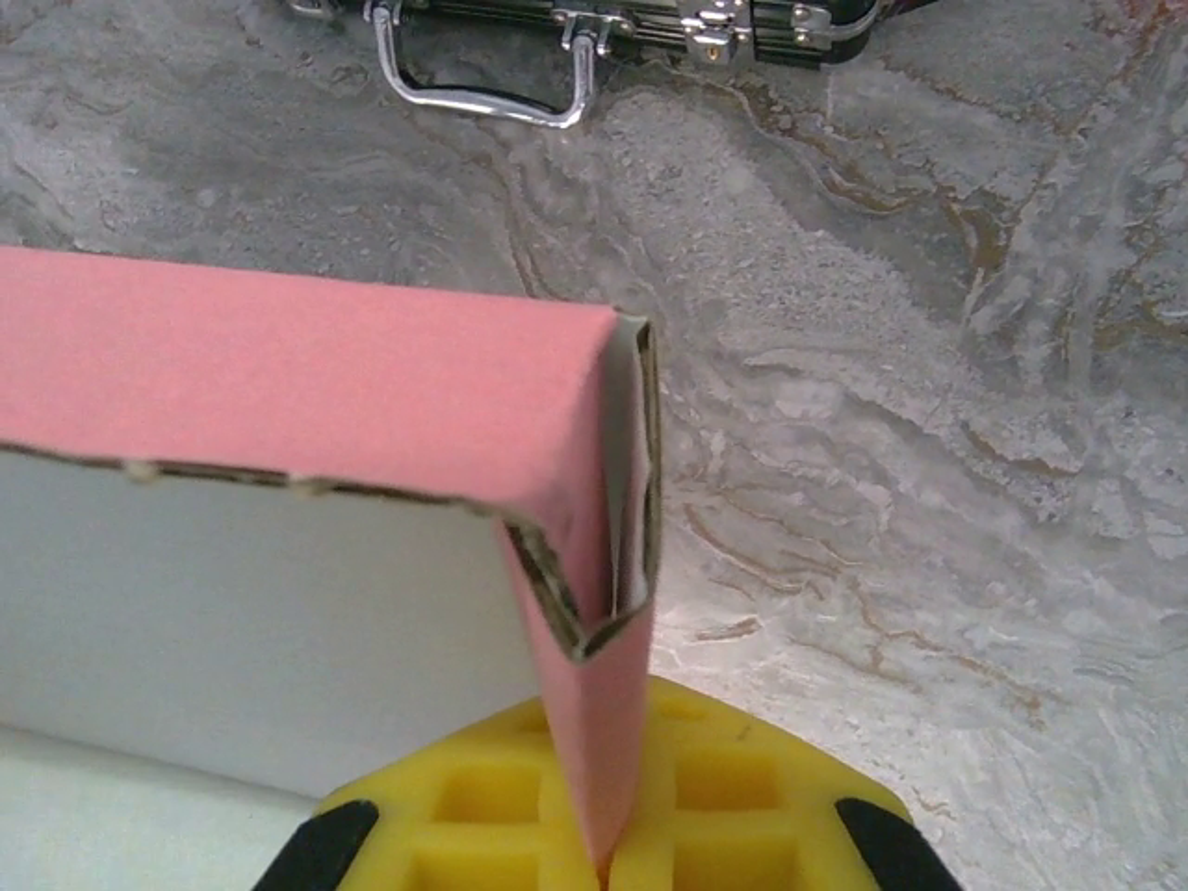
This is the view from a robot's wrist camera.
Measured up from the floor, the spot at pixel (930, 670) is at 0 millimeters.
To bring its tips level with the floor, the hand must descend 189 millimeters.
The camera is 282 millimeters above the floor.
